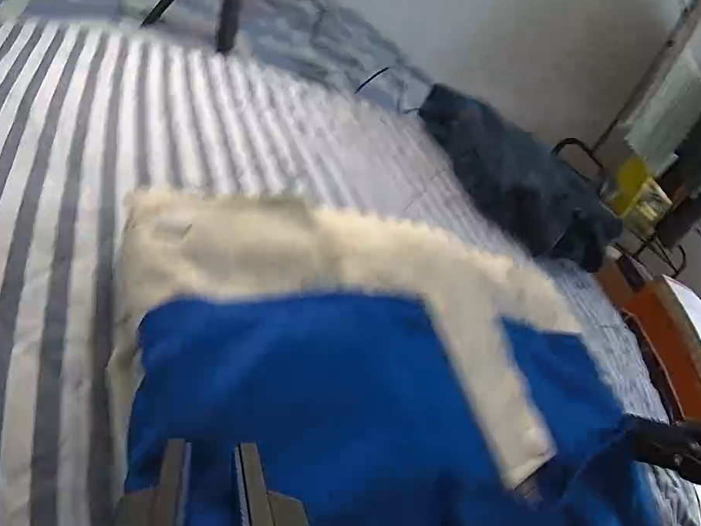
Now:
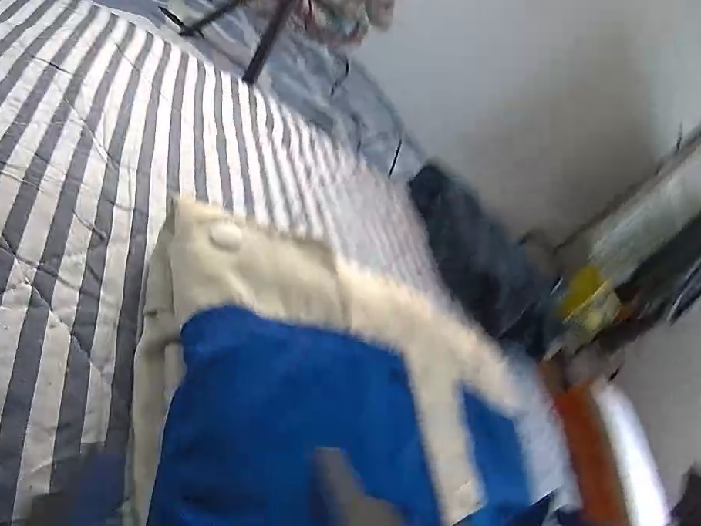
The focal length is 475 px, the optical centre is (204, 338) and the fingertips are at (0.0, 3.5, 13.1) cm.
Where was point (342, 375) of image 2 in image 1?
[343, 338]
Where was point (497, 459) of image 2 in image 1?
[564, 390]
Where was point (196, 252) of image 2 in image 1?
[138, 250]
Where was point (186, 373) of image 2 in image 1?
[142, 381]
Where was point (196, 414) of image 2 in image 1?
[157, 422]
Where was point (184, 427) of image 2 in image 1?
[148, 438]
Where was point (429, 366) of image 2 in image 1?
[457, 306]
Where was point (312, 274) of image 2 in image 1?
[284, 238]
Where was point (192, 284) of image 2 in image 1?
[141, 283]
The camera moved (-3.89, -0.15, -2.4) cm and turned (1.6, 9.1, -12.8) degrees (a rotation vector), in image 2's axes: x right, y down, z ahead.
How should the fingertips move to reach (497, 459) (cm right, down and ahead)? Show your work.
Match in image 1: (564, 390)
Lens distortion: too large to triangulate
Estimated depth ≈ 26.8 cm
Right of the camera ≈ 19.7 cm
Down from the camera ≈ 8.2 cm
From the fingertips = (right, down, depth) - fingertips = (19.7, 8.2, 26.8) - (0.0, 3.5, 13.1) = (19.7, 4.7, 13.7) cm
Between the fingers? no
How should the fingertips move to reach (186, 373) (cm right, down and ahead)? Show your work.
Match in image 1: (142, 381)
Lens distortion: small
With the camera's turn undone = (142, 381) rotated by (-1.6, -9.1, 12.8) degrees = (53, 372)
Shift in x = 53 - 186 = -133 px
Pixels from centre = 53 - 204 = -151 px
Depth = (focal length × move right - pixels from centre × move ahead) / shift = (475 × (-3.89) - (-151) × (-2.4)) / (-133) = (-1847.75 - 362.4) / (-133) = -2210.15 / (-133) = 16.6 cm
Right of the camera = (x - centre x) × depth / focal length = (186 - 204) × 16.6 / 475 = -0.6 cm
Down from the camera = (y - centre y) × depth / focal length = (373 - 338) × 16.6 / 475 = 1.2 cm
From the fingertips = (right, down, depth) - fingertips = (-0.6, 1.2, 16.6) - (0.0, 3.5, 13.1) = (-0.6, -2.3, 3.5) cm
Between the fingers? no
